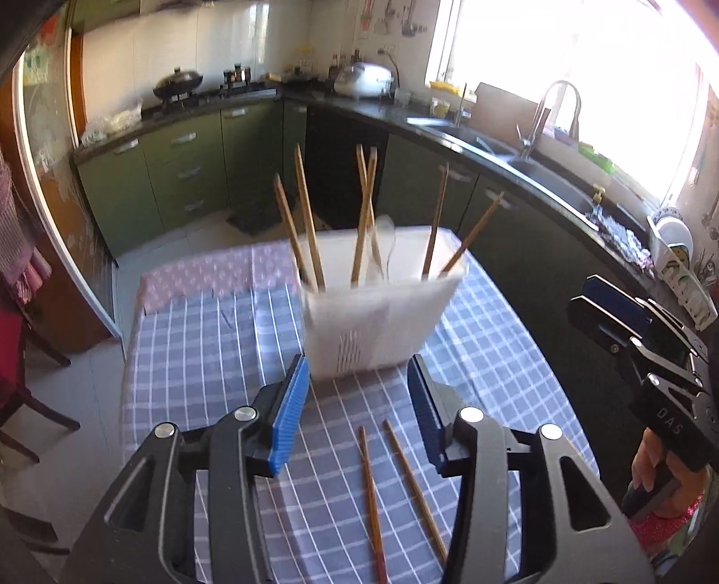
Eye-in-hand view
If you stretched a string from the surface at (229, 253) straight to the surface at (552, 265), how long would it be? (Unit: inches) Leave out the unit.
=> 32.5
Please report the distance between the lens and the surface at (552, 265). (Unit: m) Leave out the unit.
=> 0.668
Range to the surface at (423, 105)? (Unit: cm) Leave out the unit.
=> 125.4
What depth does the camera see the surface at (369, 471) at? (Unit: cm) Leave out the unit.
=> 24.0
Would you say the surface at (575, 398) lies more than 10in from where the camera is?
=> Yes
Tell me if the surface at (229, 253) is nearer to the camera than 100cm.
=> Yes
